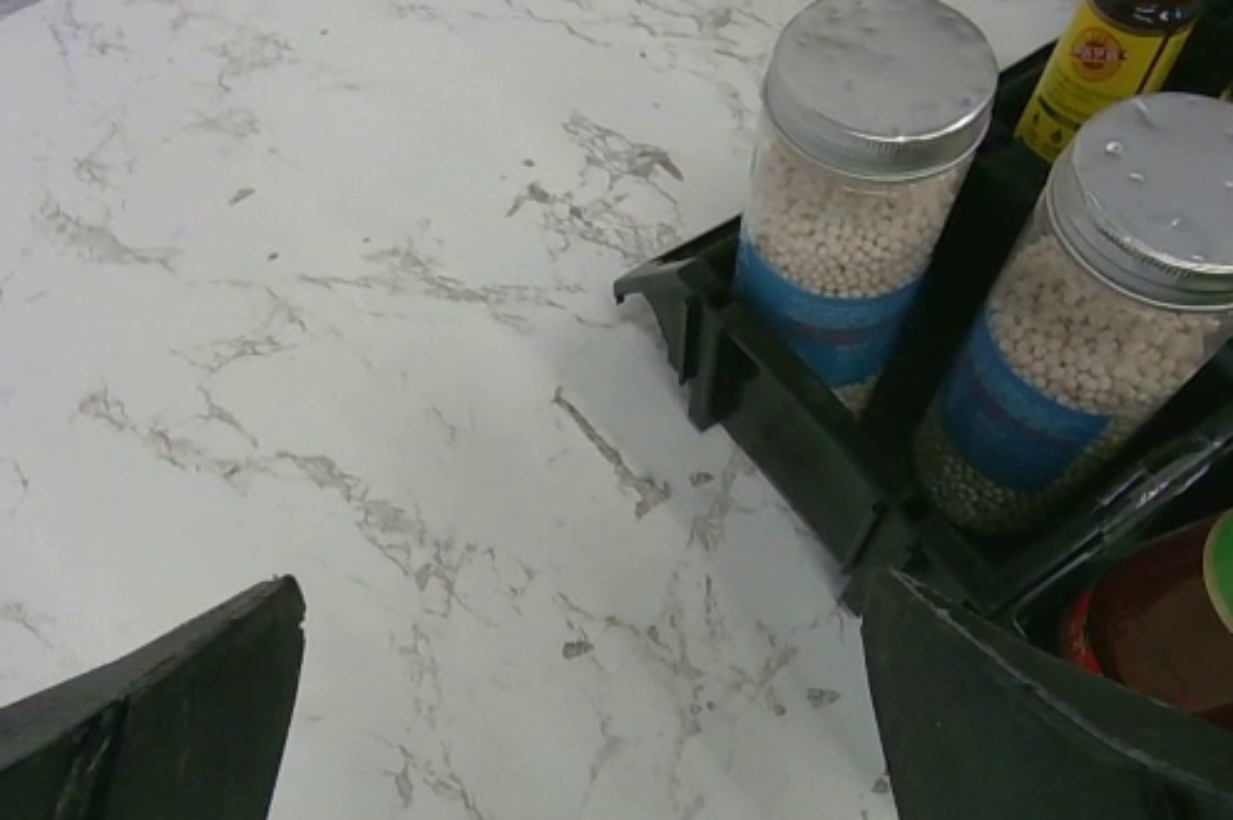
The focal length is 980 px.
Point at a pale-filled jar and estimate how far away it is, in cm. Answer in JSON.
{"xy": [1182, 207], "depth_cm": 22.1}
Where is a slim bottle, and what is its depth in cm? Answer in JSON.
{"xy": [1119, 45], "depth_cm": 32.6}
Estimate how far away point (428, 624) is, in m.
0.343
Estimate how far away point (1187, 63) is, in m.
0.372
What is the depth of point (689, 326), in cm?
32.1
